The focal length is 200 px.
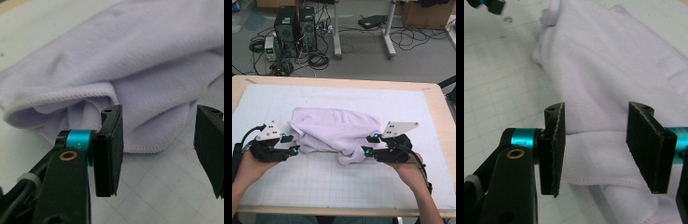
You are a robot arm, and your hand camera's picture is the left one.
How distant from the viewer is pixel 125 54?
15.2 cm

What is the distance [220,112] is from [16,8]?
0.37 m

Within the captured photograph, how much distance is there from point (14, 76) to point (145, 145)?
0.18 metres

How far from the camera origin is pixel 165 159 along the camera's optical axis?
0.17m

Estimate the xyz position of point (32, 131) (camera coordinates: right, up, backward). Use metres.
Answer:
(-0.076, -0.019, -0.209)

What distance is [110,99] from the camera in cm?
14.7

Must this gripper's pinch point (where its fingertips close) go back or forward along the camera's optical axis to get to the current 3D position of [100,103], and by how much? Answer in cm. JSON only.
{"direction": "forward", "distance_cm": 4.1}

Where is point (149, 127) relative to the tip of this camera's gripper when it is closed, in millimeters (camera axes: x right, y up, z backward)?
(8, -6, -64)

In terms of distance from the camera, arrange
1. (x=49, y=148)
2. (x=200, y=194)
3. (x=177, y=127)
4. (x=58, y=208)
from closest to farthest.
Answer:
(x=58, y=208)
(x=200, y=194)
(x=177, y=127)
(x=49, y=148)

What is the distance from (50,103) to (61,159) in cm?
8.3

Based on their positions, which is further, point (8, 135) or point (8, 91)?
point (8, 91)

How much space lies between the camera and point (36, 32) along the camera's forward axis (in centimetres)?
30.5

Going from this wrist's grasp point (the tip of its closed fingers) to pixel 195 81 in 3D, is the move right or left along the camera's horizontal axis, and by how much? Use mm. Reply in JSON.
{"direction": "right", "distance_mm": 46}

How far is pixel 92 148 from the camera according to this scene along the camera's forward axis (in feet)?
0.25

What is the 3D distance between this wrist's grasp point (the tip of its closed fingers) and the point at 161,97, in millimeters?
57

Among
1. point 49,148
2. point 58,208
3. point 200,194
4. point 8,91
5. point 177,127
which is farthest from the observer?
point 8,91

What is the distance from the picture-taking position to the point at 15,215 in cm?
5.9

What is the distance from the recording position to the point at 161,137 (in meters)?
0.17

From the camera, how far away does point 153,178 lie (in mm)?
164

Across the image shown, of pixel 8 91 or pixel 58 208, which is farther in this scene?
pixel 8 91

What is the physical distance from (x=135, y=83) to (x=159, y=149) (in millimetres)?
60

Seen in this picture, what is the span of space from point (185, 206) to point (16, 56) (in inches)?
10.34

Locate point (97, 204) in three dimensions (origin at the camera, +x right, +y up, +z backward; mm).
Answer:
(-11, -72, -160)

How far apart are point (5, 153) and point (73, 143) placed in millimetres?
143

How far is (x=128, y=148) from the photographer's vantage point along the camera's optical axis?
173 mm

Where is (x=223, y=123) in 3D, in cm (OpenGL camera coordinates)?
(4.7, -0.5, -8.0)

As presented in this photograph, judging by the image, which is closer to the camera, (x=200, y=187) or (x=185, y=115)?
(x=200, y=187)
